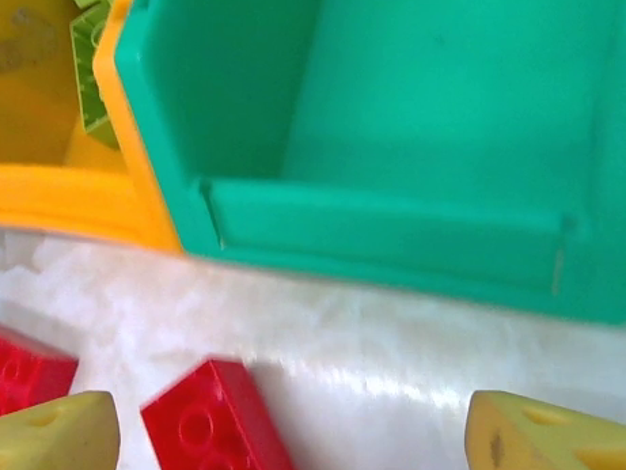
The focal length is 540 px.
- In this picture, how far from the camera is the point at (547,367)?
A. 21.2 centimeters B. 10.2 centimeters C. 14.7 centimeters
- C
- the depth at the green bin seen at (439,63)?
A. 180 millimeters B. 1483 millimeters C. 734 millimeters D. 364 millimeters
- A
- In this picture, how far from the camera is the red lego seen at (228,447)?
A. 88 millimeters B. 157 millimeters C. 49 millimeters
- B
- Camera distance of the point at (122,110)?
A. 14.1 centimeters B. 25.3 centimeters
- A
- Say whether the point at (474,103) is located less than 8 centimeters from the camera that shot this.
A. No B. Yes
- A
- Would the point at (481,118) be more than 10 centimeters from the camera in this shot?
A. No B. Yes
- B
